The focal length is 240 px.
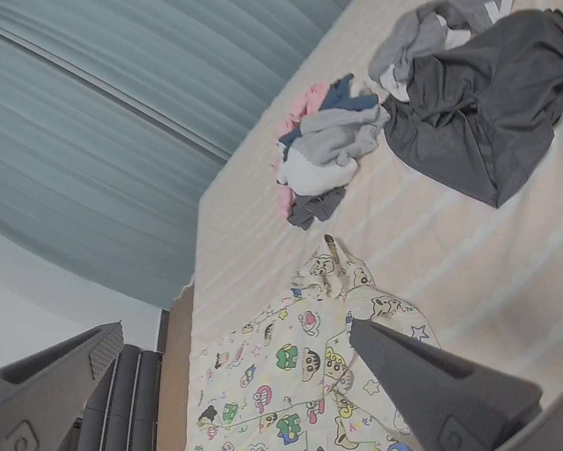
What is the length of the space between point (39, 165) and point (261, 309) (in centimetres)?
181.2

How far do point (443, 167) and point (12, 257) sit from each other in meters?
2.640

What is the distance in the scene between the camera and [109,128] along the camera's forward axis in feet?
3.929

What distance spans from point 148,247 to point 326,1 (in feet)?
7.150

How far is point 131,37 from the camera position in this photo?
3.121 feet

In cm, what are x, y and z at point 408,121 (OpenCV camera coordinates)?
(25.6, -19.4, 43.7)

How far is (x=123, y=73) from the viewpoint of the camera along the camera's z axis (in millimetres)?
1043

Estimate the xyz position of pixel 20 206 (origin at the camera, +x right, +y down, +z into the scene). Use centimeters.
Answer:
(-199.2, -10.1, 120.6)

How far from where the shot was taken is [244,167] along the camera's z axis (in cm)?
107.6

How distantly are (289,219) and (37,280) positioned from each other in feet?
7.119

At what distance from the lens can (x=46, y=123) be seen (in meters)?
1.016

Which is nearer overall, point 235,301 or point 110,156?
point 235,301

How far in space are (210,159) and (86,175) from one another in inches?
35.41

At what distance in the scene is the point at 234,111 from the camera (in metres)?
1.382

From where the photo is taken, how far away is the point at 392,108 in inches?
18.46

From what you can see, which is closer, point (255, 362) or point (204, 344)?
point (255, 362)

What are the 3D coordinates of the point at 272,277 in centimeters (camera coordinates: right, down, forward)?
(-2.0, 12.3, 58.3)

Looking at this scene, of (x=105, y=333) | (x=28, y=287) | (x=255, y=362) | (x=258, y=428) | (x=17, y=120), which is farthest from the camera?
(x=28, y=287)

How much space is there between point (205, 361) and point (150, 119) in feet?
4.411

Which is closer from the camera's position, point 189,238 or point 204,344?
point 204,344

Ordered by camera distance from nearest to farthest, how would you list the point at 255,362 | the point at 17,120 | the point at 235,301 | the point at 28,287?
the point at 255,362, the point at 235,301, the point at 17,120, the point at 28,287

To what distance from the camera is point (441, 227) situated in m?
0.333

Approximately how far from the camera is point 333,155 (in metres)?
0.490
